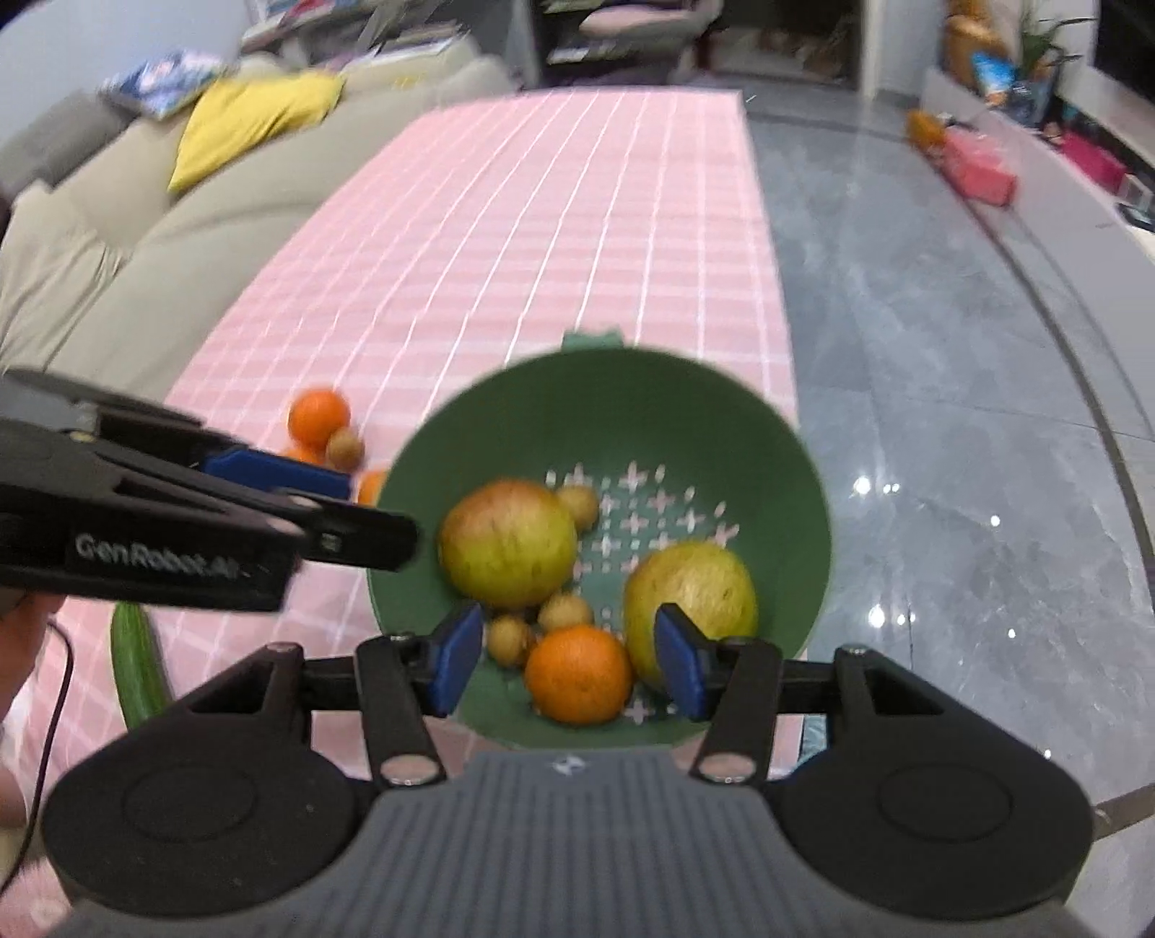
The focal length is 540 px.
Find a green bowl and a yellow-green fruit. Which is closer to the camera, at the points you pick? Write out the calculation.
Green bowl: at (683, 454), depth ~ 29.5 cm
Yellow-green fruit: at (507, 545), depth ~ 24.3 cm
Comparison: 24.3 < 29.5
Answer: yellow-green fruit
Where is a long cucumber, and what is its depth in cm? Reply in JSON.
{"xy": [138, 669], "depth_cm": 25.0}
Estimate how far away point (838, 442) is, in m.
0.82
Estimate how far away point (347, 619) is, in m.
0.29
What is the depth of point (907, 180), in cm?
134.3
